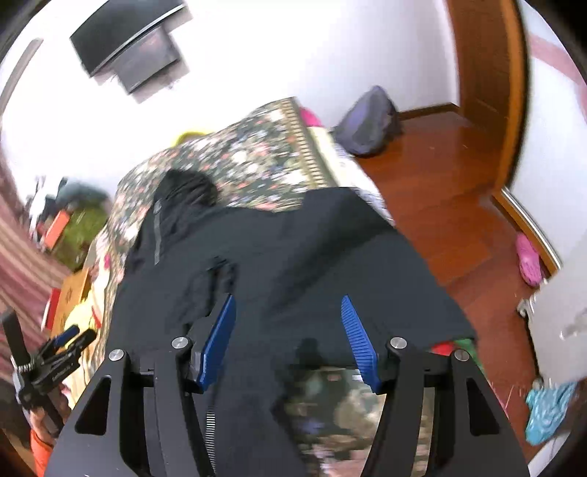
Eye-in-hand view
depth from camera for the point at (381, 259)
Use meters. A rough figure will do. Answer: approx. 0.25 meters
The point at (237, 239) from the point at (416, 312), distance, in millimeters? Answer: approx. 241 millimeters
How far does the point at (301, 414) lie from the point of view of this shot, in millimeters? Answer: approx. 149 millimeters
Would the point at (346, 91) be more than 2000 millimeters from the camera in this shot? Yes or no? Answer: no
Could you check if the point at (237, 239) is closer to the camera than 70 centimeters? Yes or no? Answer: yes
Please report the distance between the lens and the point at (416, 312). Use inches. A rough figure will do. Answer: approx. 8 inches
